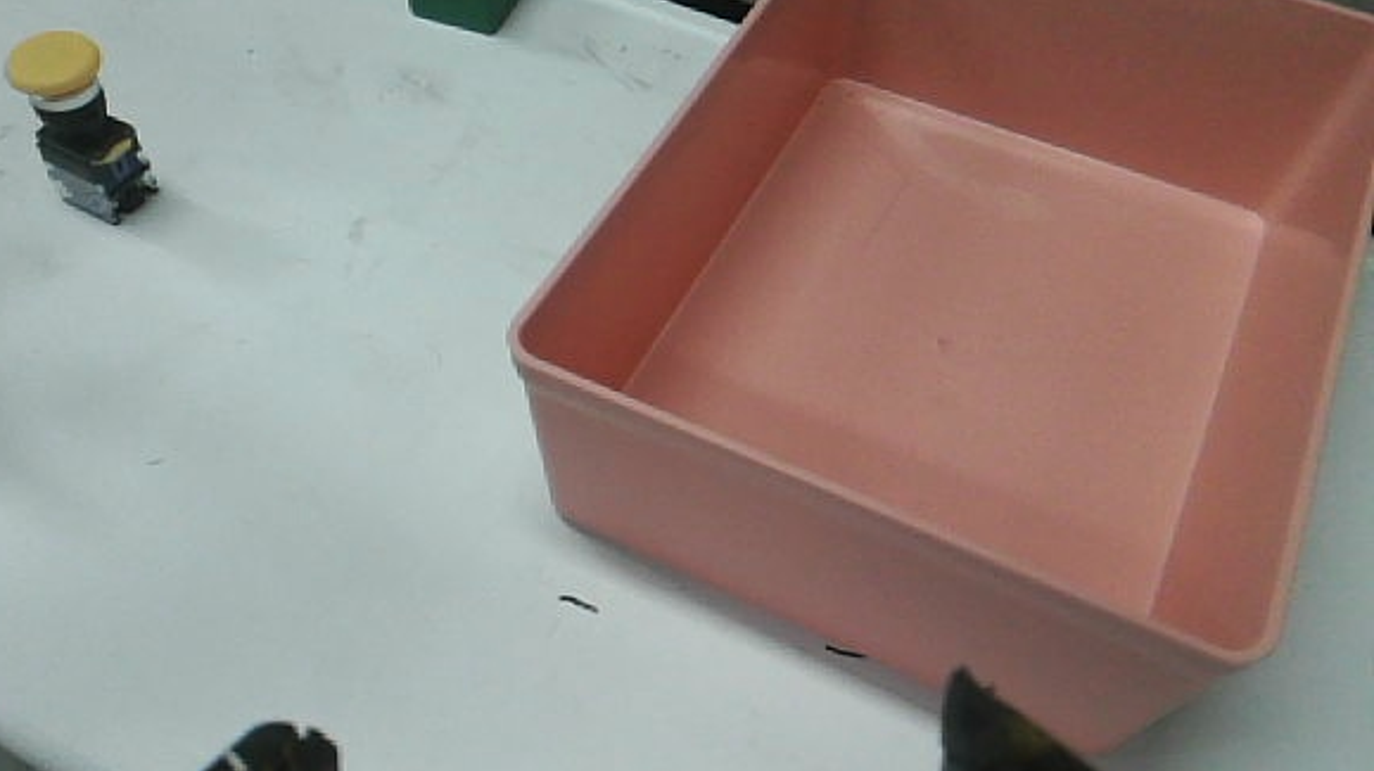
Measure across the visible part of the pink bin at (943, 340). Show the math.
Physical size: about 23.7 cm
Edges: (608, 208), (1325, 410)
Apparent size = sqrt((1325 - 608)^2 + (410 - 208)^2) = 745 px
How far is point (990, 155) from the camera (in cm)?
56.6
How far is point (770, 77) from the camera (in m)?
0.502
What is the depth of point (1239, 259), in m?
0.530
